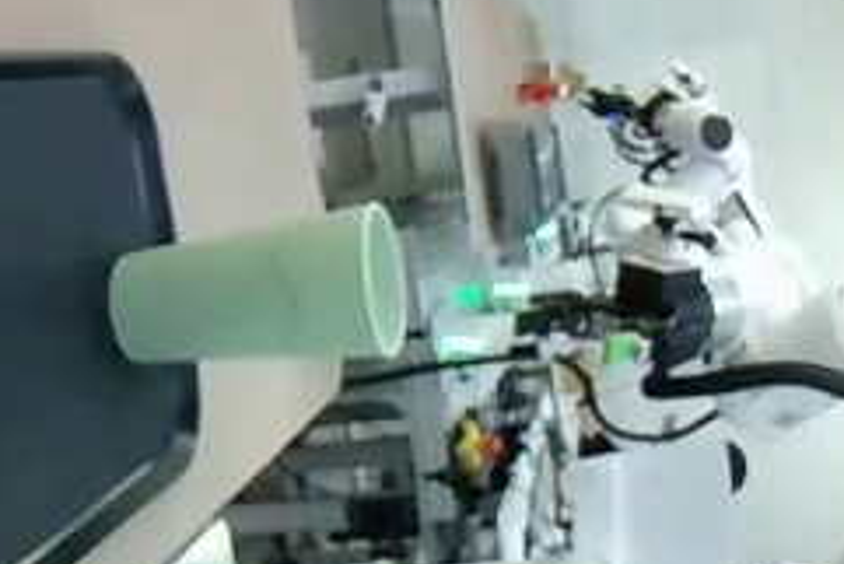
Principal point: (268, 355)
1. Determine the 3D coordinates of the cup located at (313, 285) in the camera frame, defined as x right, y down, z forward, and express them in mm.
26, -38, 688
